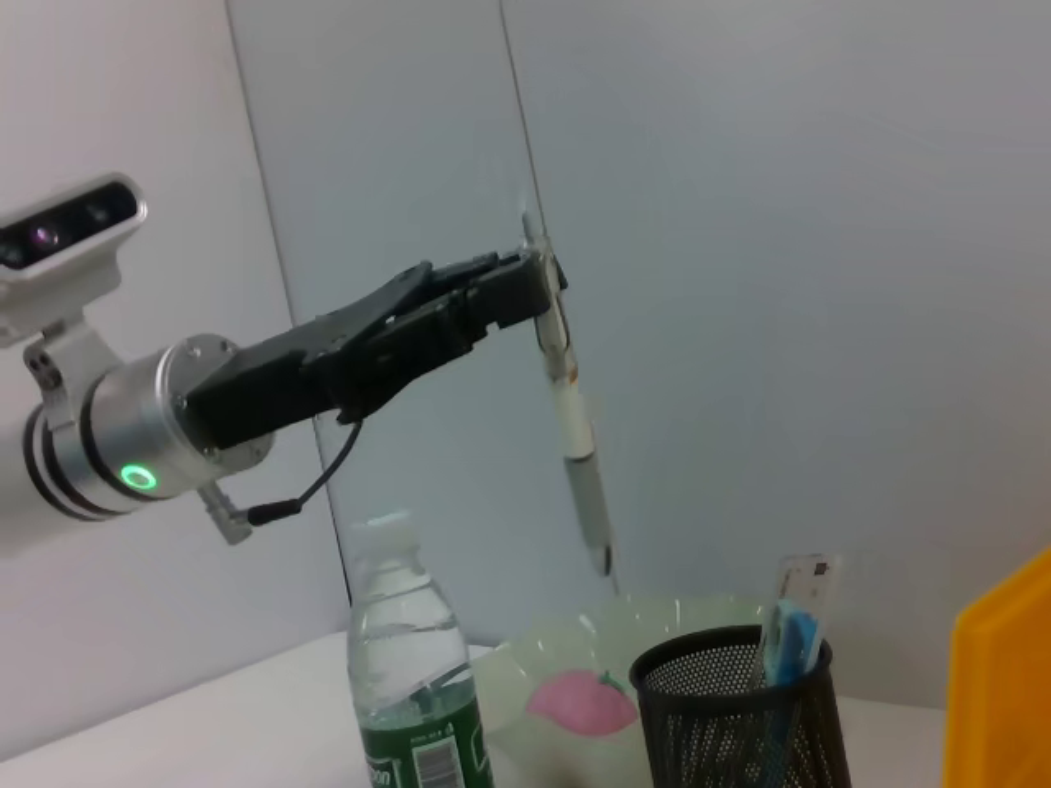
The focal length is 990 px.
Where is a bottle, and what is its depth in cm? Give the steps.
Location: (406, 647)
Edge pixels: (348, 669), (465, 646)
Apparent span = sqrt((465 - 348)**2 + (669 - 646)**2) = 119 px
Actual span ~ 5.7 cm
Distance = focal length * actual span / apparent span = 990 * 5.7 / 119 = 47.4 cm
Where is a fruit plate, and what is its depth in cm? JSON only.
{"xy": [537, 747], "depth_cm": 51.0}
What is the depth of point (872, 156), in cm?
53.3
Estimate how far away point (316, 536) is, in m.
1.03
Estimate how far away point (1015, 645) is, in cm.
37.6
